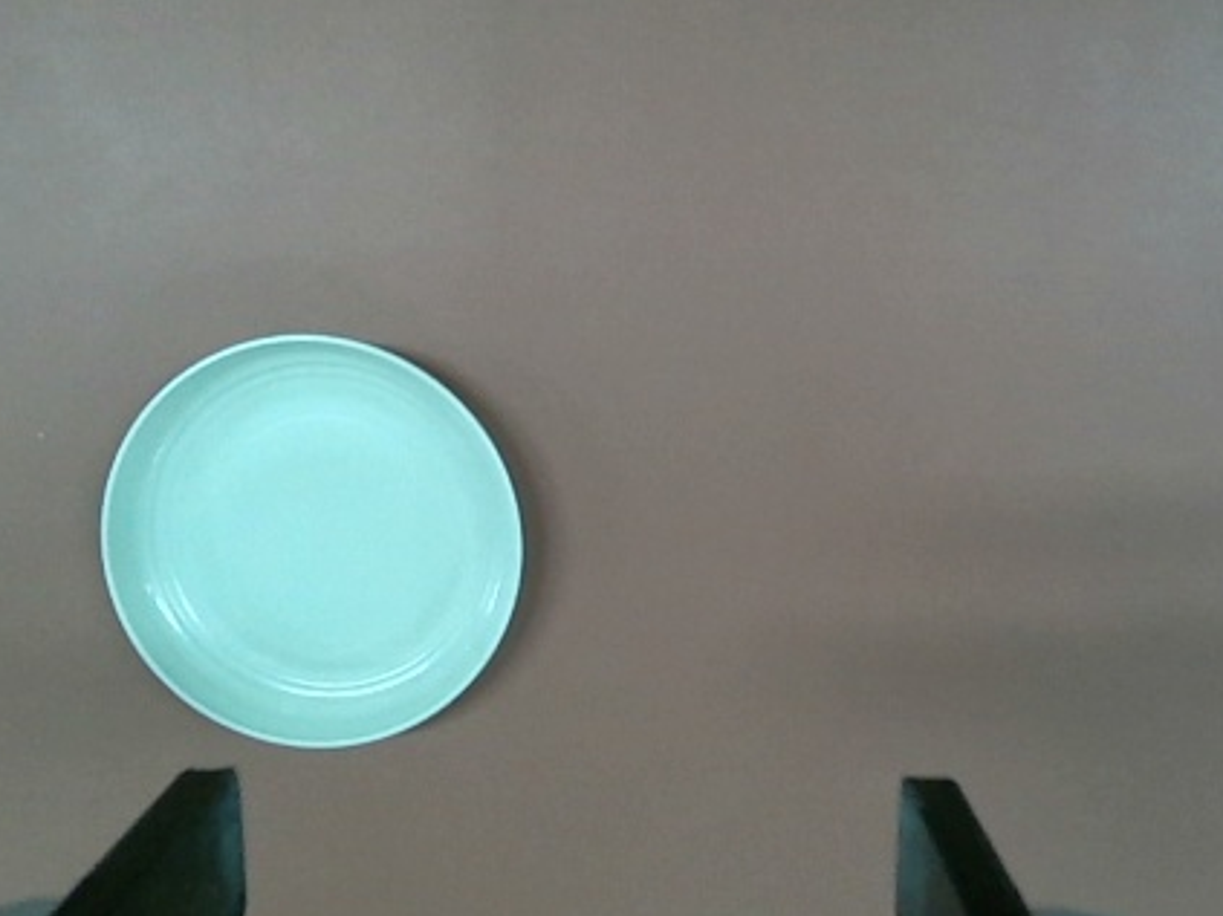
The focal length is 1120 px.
I'd like the distance from the camera to the green plate. (in inches) Leave out the unit. Answer: 21.4
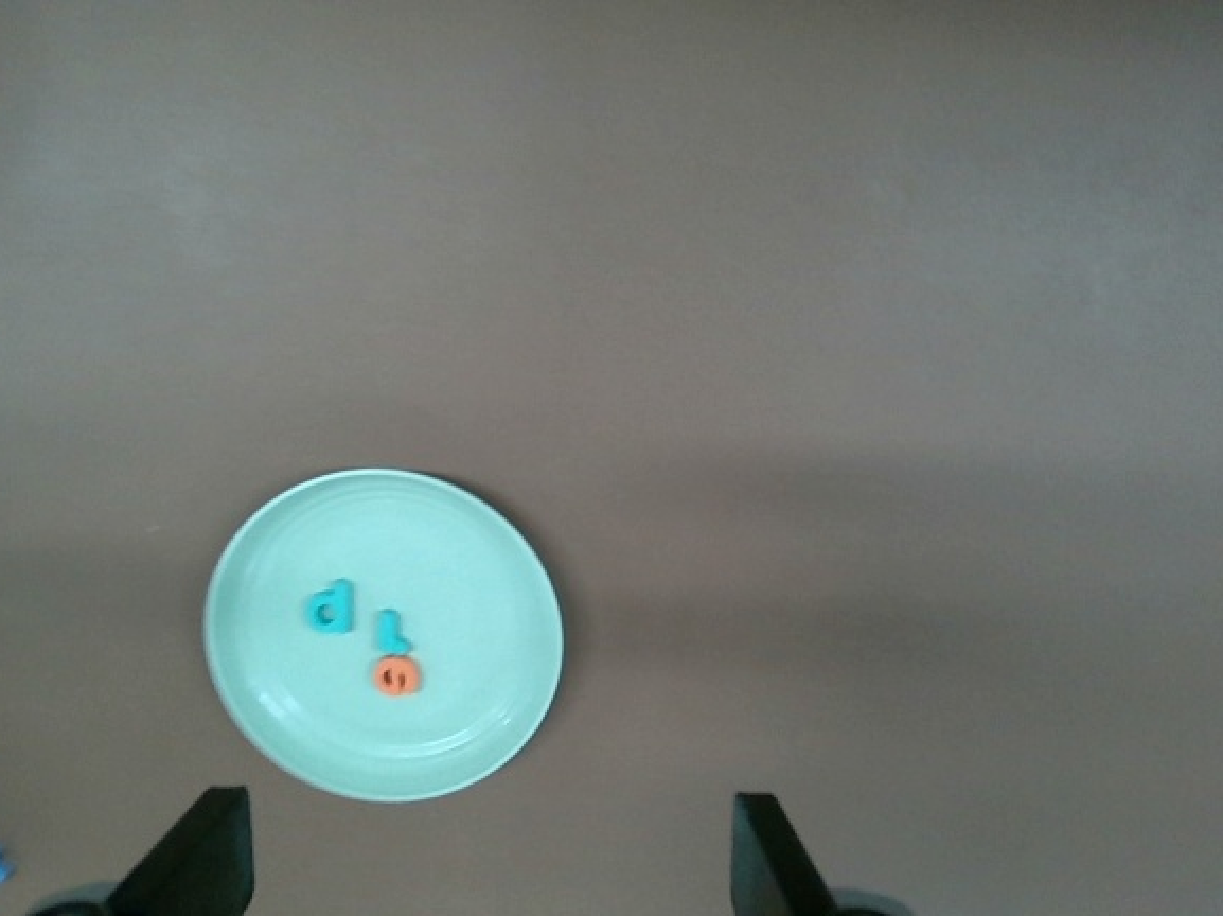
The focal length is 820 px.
I'd like the distance from the camera to the green plate. (in inches) Leave out the unit. Answer: 18.4
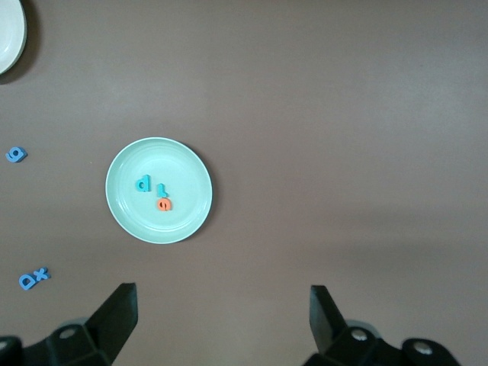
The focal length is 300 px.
I'd like the distance from the camera to the blue plate. (in inches) Leave out the unit. Answer: 21.8
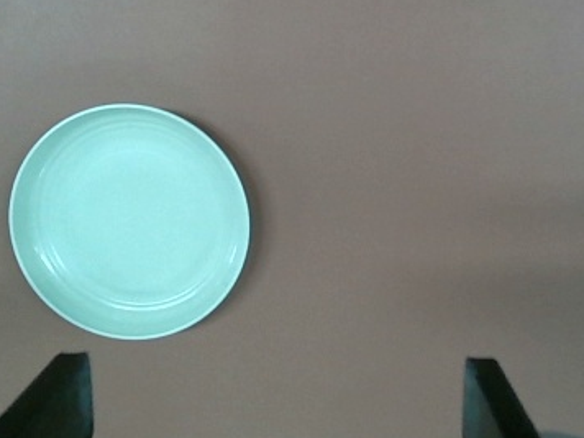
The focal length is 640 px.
I'd like the distance from the camera to the green plate located at (130, 207). (in inches) Leave out the unit. Answer: 21.3
